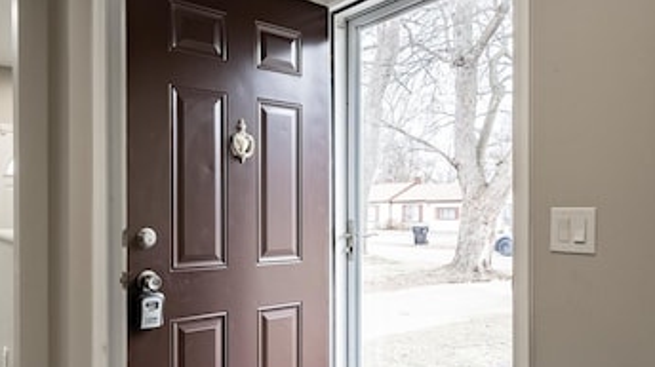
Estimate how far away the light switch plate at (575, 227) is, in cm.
155.1
